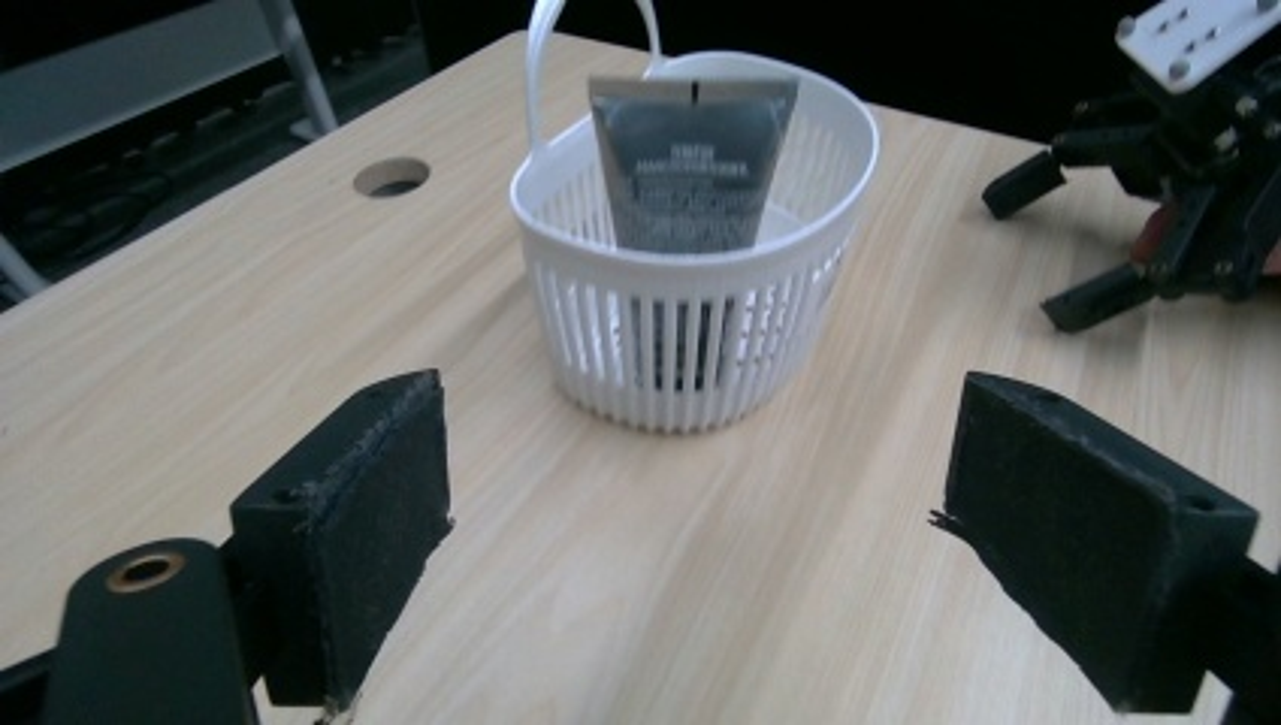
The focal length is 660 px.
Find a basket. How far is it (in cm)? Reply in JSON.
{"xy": [687, 309], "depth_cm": 22.4}
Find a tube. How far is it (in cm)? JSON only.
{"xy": [687, 167], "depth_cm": 21.9}
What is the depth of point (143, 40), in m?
1.434
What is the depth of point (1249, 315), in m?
0.330
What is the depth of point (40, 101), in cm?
135.1
